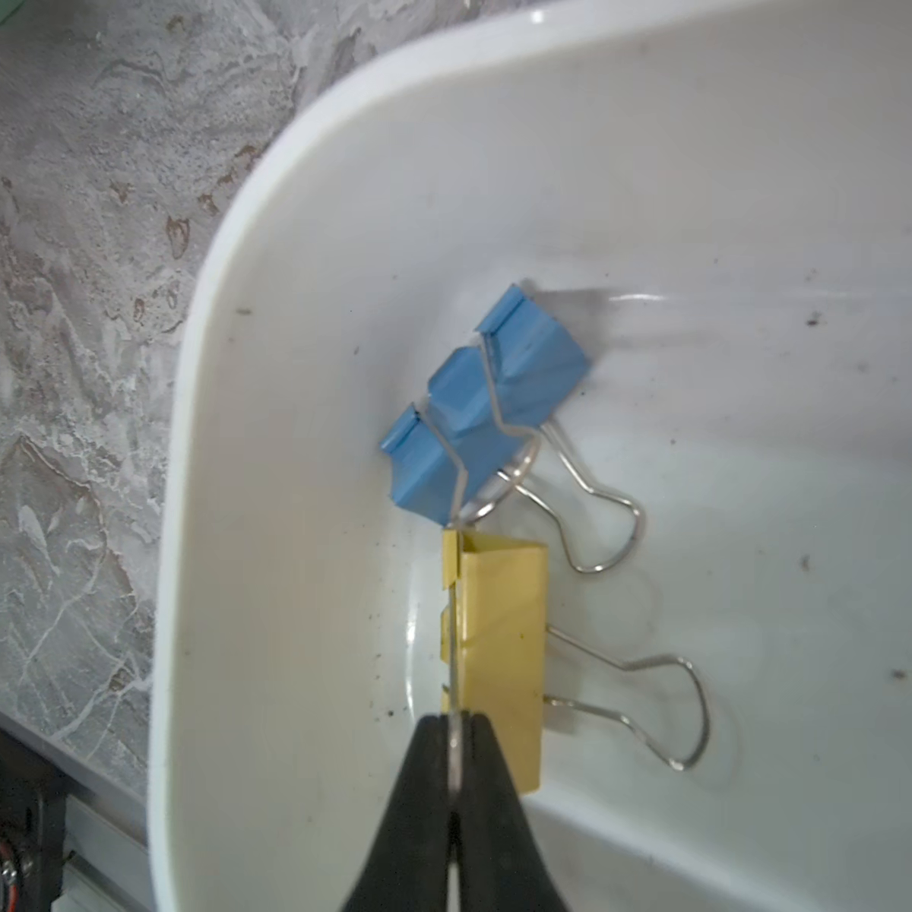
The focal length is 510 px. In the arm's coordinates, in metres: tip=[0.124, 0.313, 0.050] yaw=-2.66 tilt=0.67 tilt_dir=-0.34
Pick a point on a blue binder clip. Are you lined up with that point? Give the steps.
Blue binder clip: pixel (479, 425)
Where the gripper would land if lowered vertically: (532, 668)
Offset right in the picture ≈ -0.007 m
Offset up in the picture ≈ 0.056 m
Picture right, in the arm's axes = (cos(yaw), sin(yaw)) = (cos(-2.66), sin(-2.66)) = (-0.886, -0.463)
Picture up, in the arm's axes = (-sin(yaw), cos(yaw)) = (0.463, -0.886)
Move = offset right * picture right + offset up * picture up = -0.007 * (-0.886, -0.463) + 0.056 * (0.463, -0.886) = (0.032, -0.046) m
New position = tip + move = (0.124, 0.313) + (0.032, -0.046) = (0.156, 0.267) m
Length of the move = sqrt(0.032^2 + (-0.046)^2) = 0.056 m
Lined up (within 0.02 m)? 0.056 >= 0.02, so no
